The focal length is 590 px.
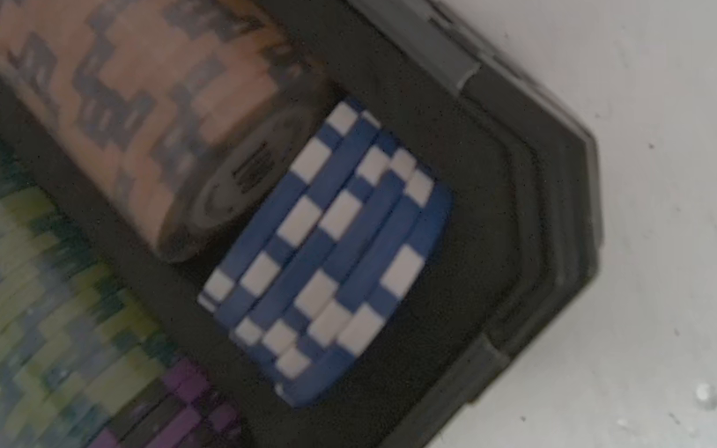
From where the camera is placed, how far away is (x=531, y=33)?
11.3cm

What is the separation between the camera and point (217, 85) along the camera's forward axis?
3.31 inches

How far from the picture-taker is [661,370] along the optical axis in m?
0.123

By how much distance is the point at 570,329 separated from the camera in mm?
126

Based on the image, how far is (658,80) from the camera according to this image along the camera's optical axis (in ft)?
0.359

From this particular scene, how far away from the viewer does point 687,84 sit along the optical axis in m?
0.109

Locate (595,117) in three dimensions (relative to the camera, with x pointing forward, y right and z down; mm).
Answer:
(114, 43, -19)

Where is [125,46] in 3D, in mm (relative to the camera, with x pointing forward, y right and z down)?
(84, -36, -25)

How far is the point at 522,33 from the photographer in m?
0.113

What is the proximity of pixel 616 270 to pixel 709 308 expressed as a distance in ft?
0.051

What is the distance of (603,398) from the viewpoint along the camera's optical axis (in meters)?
0.128

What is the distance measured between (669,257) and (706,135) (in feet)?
0.071

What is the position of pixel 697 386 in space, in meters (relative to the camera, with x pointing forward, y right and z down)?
(0.122, 0.060, 0.026)

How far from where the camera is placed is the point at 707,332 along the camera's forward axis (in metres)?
0.119
